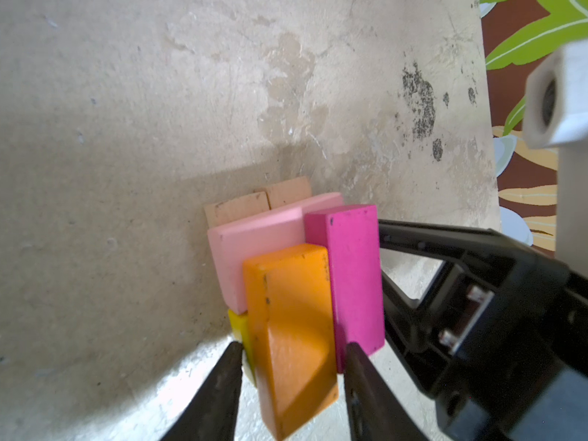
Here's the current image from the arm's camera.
[request] What's the camera's distance to the spot at (543,135)? Use cm.
[reply] Looks like 10.3 centimetres.
[request] Could you tell me how far apart the spot at (255,290) and the spot at (543,135) really are? Use cm.
[reply] Straight line: 13.0 centimetres.
[request] For this image, determine the depth of the spot at (255,290). Use cm.
[reply] Close to 8.1 centimetres.
[request] Along the viewing direction, how far away is the spot at (583,107)? Use cm.
[reply] Its depth is about 8.6 centimetres.
[request] I'm wondering how far the spot at (126,120) is from the spot at (68,204). Use cm.
[reply] Somewhere around 3.4 centimetres.
[request] i need the depth for the spot at (148,167)
Use cm.
[reply] The spot at (148,167) sits about 9.7 centimetres away.
